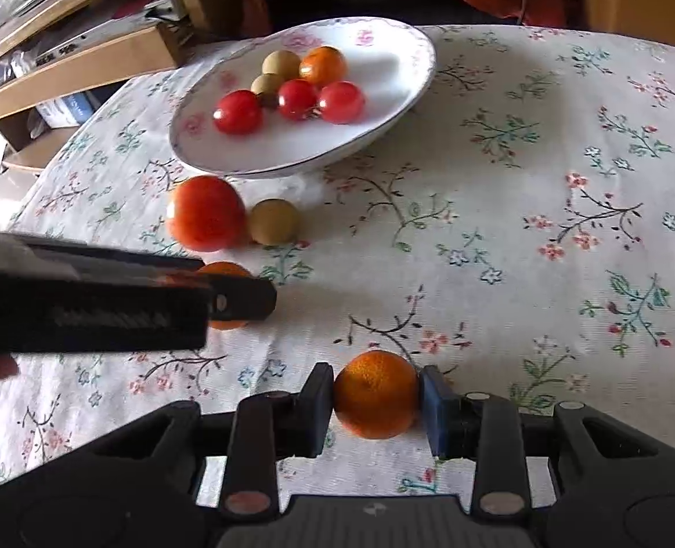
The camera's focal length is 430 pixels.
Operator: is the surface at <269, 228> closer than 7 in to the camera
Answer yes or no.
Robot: no
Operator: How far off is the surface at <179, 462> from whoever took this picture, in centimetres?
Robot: 6.6 cm
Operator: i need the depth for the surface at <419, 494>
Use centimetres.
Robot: 14.4 cm
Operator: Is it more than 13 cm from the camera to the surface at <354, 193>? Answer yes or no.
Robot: yes
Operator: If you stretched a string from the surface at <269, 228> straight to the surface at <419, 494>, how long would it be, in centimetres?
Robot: 14.7 cm
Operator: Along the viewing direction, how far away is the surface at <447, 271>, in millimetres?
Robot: 194 mm
